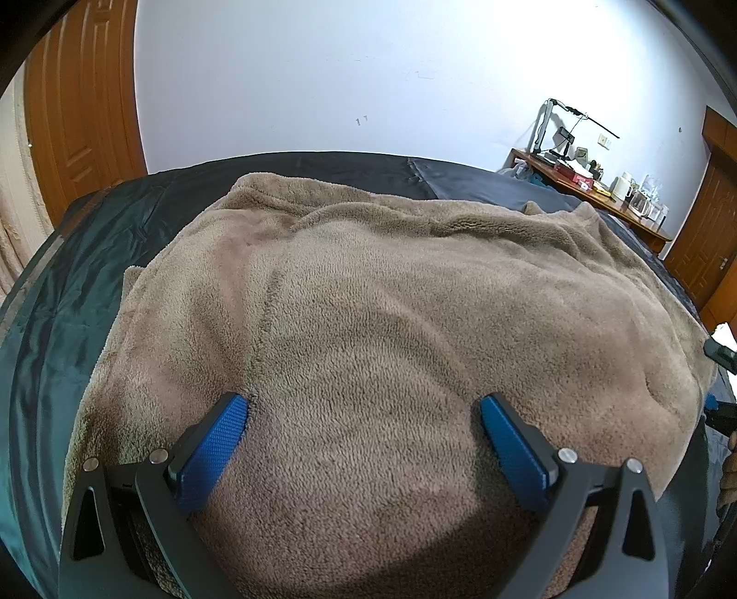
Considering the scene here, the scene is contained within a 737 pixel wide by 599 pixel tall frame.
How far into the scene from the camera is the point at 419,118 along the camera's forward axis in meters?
1.265

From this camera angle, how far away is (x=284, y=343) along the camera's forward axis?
0.111m

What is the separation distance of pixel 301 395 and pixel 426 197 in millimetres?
297

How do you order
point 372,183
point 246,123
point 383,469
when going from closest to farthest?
point 383,469, point 372,183, point 246,123

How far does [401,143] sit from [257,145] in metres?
0.813

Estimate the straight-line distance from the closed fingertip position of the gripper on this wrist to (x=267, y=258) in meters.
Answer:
0.084

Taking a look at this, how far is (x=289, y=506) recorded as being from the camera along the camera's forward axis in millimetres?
74

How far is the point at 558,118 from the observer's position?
1.150 m

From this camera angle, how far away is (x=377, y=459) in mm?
85

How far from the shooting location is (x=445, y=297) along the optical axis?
0.133 meters

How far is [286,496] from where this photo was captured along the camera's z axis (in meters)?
0.076

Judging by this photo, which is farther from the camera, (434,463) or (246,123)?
(246,123)

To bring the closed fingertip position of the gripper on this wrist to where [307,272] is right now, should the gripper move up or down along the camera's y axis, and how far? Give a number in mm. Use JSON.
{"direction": "up", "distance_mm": 54}

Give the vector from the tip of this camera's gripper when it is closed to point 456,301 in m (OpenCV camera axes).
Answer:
(0.045, -0.040, 0.001)

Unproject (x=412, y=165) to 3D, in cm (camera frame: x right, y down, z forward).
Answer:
(7.6, -22.8, 39.2)

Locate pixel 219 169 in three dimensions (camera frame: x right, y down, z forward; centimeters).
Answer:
(-20.8, -20.5, 32.9)

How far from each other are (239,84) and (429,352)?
1.647 m

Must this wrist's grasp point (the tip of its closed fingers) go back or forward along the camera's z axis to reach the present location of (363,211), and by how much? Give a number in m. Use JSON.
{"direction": "forward", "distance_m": 0.060}

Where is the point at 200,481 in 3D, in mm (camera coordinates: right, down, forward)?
(-49, 51, 63)

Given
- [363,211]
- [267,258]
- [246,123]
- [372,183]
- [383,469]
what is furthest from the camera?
[246,123]

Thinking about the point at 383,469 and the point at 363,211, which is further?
the point at 363,211

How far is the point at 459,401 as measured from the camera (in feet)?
0.331

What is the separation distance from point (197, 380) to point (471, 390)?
0.361ft

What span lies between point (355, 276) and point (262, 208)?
11.5 cm

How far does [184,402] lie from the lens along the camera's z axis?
89mm

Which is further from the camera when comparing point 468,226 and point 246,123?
point 246,123

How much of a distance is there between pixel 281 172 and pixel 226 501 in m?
0.364
